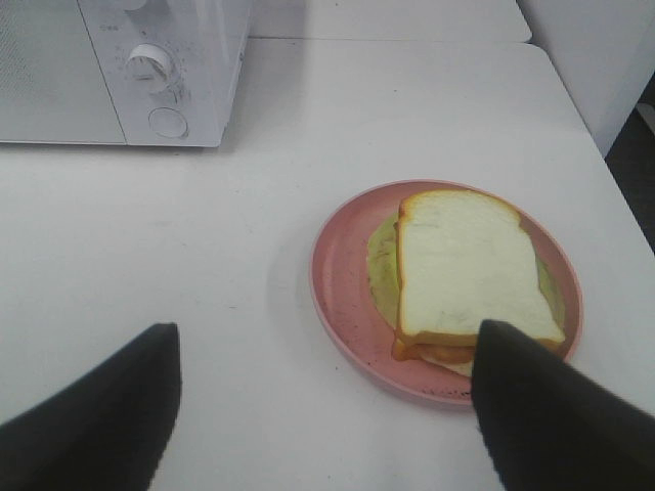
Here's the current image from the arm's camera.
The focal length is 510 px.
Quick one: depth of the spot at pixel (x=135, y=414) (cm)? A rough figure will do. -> 9
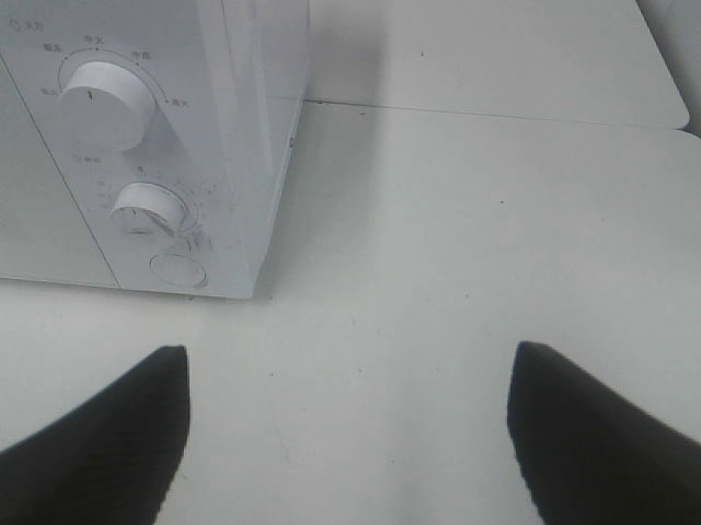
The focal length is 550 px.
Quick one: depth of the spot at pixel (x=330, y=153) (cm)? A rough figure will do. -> 51
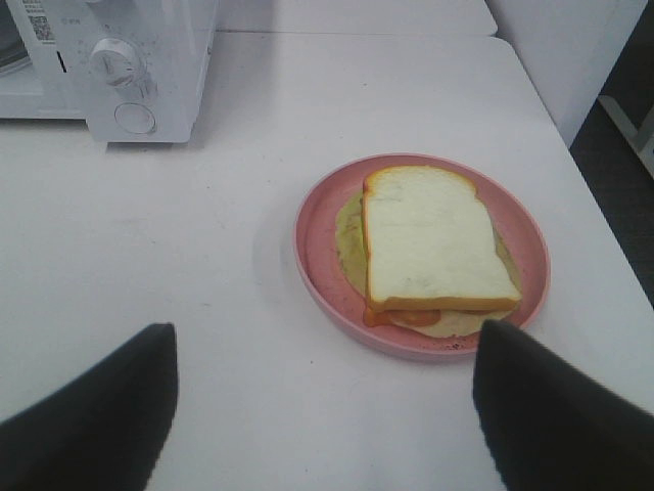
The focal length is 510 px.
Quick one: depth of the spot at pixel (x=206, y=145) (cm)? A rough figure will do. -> 53
